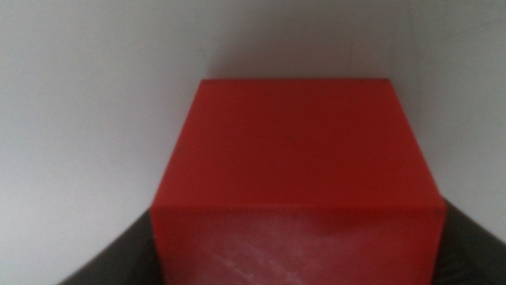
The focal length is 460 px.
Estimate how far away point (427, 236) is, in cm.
8.1
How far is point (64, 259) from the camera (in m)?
0.151
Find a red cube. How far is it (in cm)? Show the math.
Position in the image: (299, 202)
Edges: (162, 181), (433, 181)
Size in the image = 433 - 162 = 271 px
True size ≈ 4.9 cm
Depth = focal length × true size / size in the image = 460 × 4.9 / 271 = 8.3 cm
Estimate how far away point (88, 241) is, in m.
0.148
